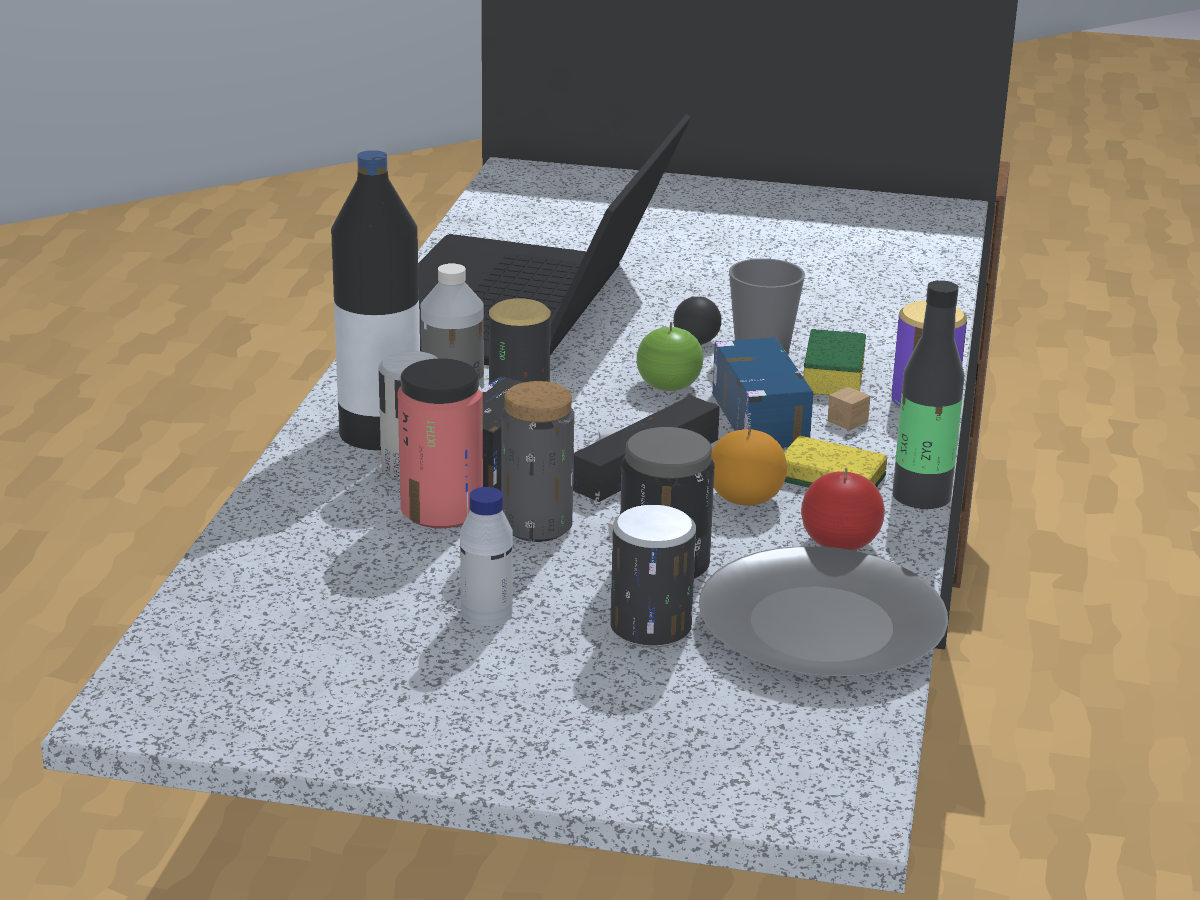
From the lens, the spot at (881,474) is about 2.19 m away.
The plate @ (823,611) has a depth from the camera of 1.95 m.
Ranking the spot at (129,279) and the sponge @ (830,459) by depth, the farther comes out as the spot at (129,279).
Looking through the camera, the bottle @ (930,407) is about 2.09 m away.
